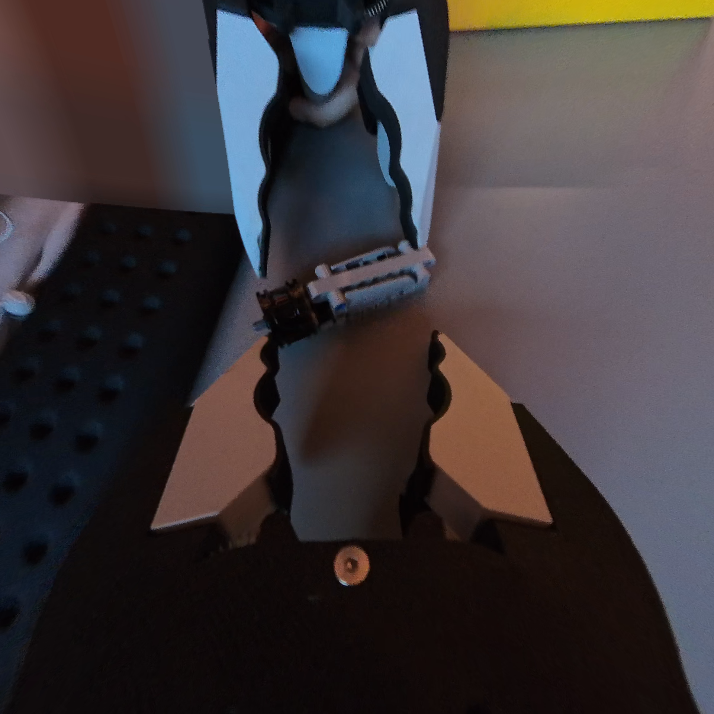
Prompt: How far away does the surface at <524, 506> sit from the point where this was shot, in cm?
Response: 6.3 centimetres.

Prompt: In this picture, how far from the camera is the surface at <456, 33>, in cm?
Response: 24.1 centimetres.

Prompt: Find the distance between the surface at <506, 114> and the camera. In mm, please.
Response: 207 millimetres.

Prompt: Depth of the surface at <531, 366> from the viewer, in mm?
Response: 150 millimetres.

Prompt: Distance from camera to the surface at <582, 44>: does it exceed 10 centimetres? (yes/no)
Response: Yes.

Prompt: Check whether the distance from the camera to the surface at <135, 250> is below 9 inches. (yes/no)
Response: Yes.

